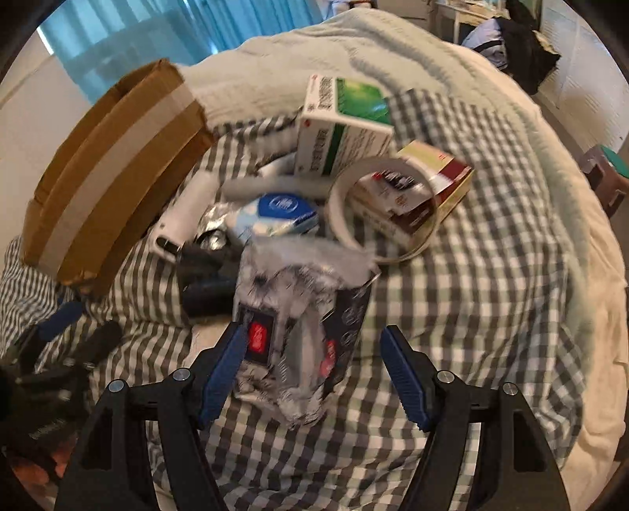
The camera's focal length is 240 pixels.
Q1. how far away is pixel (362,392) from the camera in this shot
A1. Looks like 0.161 m.

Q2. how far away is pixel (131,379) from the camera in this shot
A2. Looks like 0.183 m.

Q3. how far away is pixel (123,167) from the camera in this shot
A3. Looks like 0.188 m.

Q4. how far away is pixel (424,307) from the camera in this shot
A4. Looks like 0.157 m.

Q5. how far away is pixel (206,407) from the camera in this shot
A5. Looks like 0.062 m.

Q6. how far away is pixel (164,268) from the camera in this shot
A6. Looks like 0.215 m.

